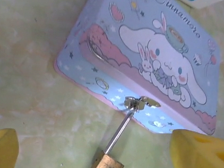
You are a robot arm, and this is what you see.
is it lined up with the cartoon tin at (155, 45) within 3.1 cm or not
no
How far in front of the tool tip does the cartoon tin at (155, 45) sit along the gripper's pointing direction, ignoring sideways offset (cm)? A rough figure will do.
12 cm
